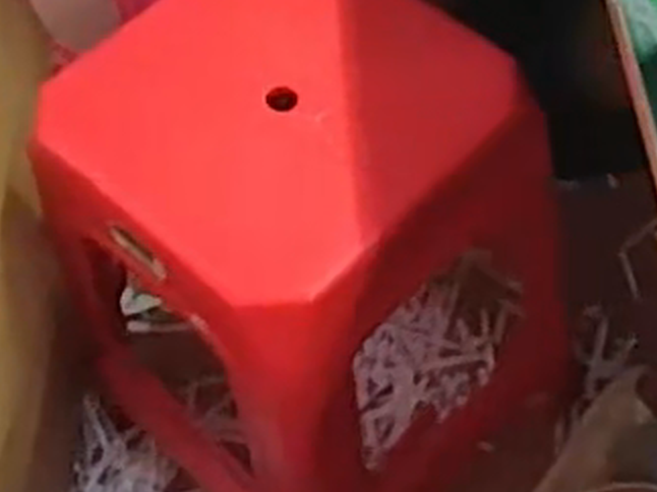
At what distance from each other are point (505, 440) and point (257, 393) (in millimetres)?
448

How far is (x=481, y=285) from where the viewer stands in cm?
133.0

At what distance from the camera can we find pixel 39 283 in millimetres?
1039

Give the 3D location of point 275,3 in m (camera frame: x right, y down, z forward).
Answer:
(-0.042, -0.196, 0.976)

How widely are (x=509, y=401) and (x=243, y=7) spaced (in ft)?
1.643

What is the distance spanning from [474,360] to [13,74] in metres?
0.573

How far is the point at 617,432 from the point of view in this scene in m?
1.052

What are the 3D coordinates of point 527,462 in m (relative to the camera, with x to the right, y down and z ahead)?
(0.210, 0.228, 1.236)

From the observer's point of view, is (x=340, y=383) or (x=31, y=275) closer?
(x=340, y=383)

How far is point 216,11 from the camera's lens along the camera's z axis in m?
0.991

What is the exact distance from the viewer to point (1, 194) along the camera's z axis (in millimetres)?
979

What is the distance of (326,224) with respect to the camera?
826mm

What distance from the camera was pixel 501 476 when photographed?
48.84 inches

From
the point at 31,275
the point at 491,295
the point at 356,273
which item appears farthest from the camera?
the point at 491,295

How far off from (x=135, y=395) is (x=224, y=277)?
384mm

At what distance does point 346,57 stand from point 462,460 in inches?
19.74

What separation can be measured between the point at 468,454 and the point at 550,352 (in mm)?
141

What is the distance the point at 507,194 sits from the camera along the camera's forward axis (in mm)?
978

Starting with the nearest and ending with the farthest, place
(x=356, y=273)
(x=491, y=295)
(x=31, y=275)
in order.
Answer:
(x=356, y=273)
(x=31, y=275)
(x=491, y=295)

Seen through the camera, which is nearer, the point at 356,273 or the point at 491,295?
the point at 356,273

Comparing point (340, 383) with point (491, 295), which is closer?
point (340, 383)

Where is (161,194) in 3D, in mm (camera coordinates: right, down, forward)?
(-118, -37, 866)

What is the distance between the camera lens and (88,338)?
1156 millimetres
